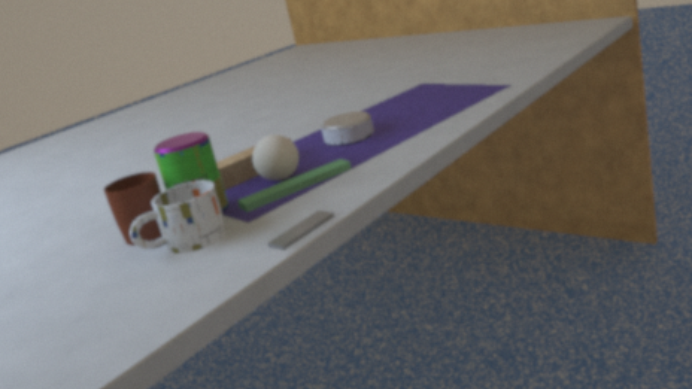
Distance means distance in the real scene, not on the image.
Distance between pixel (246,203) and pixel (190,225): 11 cm
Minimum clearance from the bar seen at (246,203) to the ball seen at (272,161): 2 cm
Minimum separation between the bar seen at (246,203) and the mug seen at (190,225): 4 cm
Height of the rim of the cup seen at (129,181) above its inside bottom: 7 cm
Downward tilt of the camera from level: 21 deg
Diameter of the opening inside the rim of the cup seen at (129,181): 6 cm
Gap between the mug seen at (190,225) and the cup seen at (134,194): 2 cm
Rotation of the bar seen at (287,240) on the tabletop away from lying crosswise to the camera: 49 deg
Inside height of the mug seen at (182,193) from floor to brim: 6 cm
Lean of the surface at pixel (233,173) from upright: 1 deg
